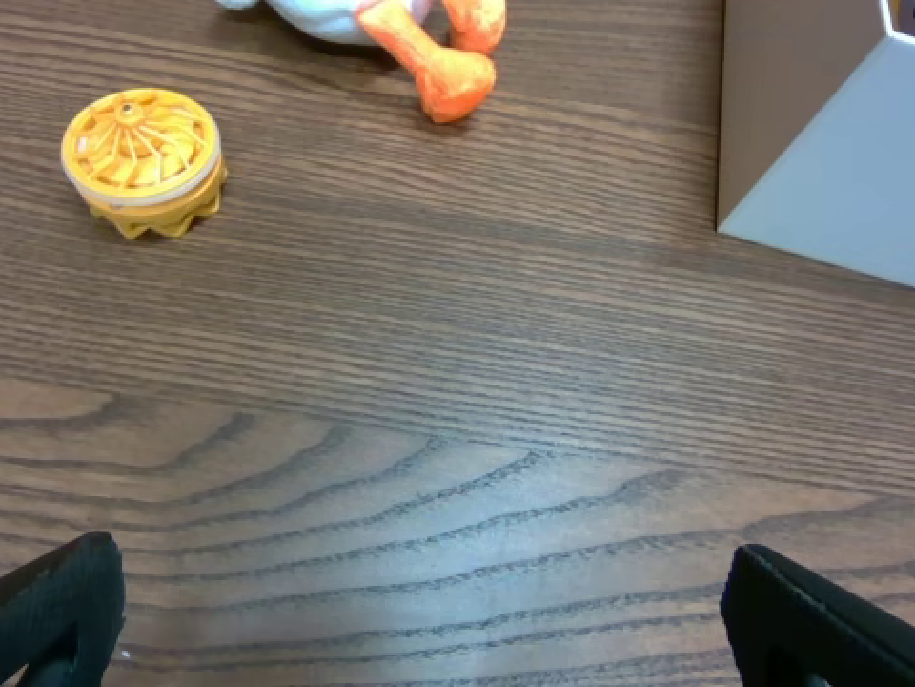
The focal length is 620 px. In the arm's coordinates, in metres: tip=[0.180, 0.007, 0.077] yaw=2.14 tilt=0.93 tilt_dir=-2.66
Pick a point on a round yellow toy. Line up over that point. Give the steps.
Round yellow toy: pixel (143, 163)
Going straight down, the gripper lands at: (384, 606)
Error right in the image ≈ -0.086 m
Error up in the image ≈ 0.130 m
Image right, in the arm's axes = (cos(yaw), sin(yaw)) = (cos(2.14), sin(2.14)) = (-0.539, 0.842)
Image up, in the arm's axes = (-sin(yaw), cos(yaw)) = (-0.842, -0.539)
Move = error right · image right + error up · image up = -0.086 · (-0.539, 0.842) + 0.130 · (-0.842, -0.539) = (-0.063, -0.142) m
New position = tip + move = (0.180, 0.007) + (-0.063, -0.142) = (0.117, -0.135) m
Length of the move = √((-0.063)² + (-0.142)²) = 0.155 m
Lined up already (within 0.02 m)? 0.155 ≥ 0.02, so no
